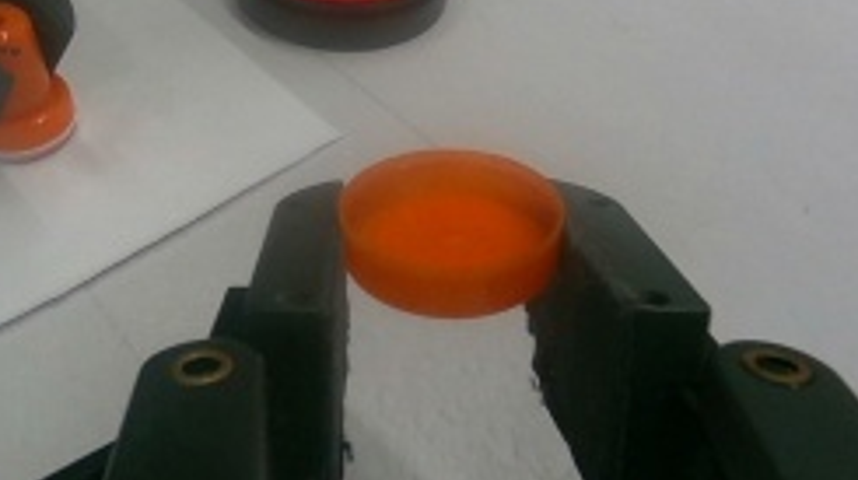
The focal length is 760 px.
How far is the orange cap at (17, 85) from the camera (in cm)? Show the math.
Actual size ≈ 3.6 cm
Edge pixels: (10, 5), (25, 158)
Size in pixels = √((25 − 10)² + (158 − 5)²) = 154 px
Depth = focal length × actual size / size in pixels = 760 × 3.6 / 154 = 17.8 cm
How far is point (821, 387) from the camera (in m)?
0.066
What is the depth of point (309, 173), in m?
0.191
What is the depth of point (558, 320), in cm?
8.9
